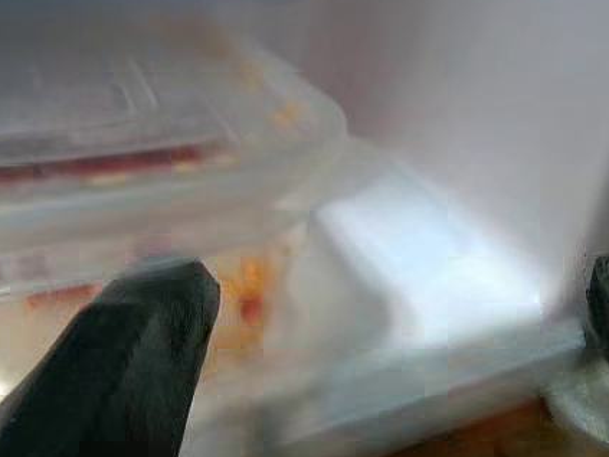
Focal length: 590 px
Guess how far pixel x=484, y=160 is from the lens. No need to be exact. Spell it out.

Two hundred thirteen millimetres.

Pixel x=339, y=314 or pixel x=174, y=343: which one is nearer the camera?

Pixel x=174, y=343.

Depth estimate for pixel x=53, y=431, please. No need to be exact. Spell it out.

Sixty millimetres.

Pixel x=143, y=336 is how far from the camera? No need to be exact. Spell it out.

Seventy-three millimetres.

For this image, determine the depth of pixel x=503, y=389. No need to be exact. Spell it out.

One hundred eighty-three millimetres.

what depth is pixel x=483, y=320 at
No need to be exact. Spell it out.

One hundred eighty-nine millimetres.

